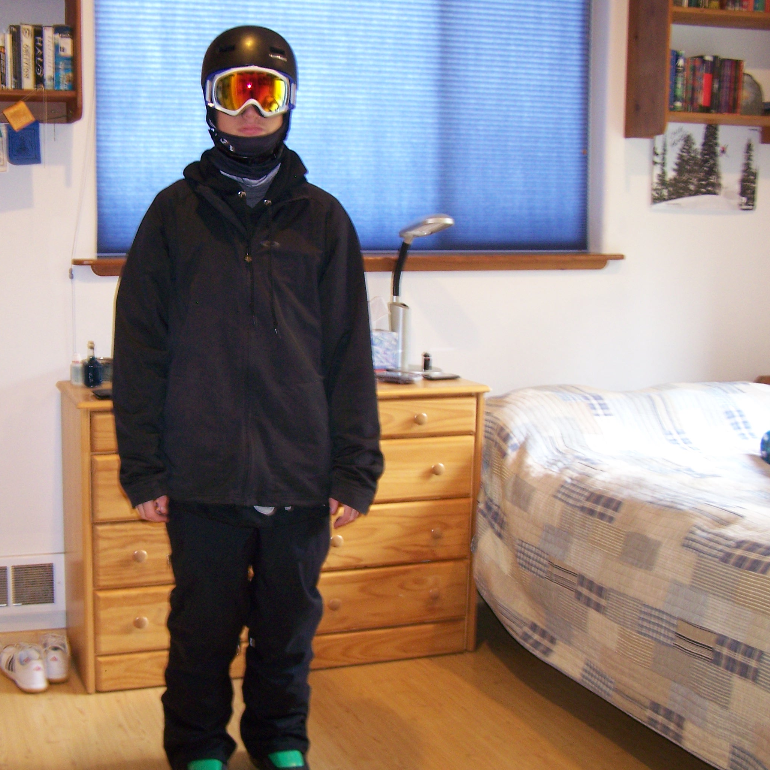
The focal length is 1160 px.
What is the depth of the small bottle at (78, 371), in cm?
366.0
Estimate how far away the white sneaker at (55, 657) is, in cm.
361.5
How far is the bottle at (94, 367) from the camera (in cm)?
360.8
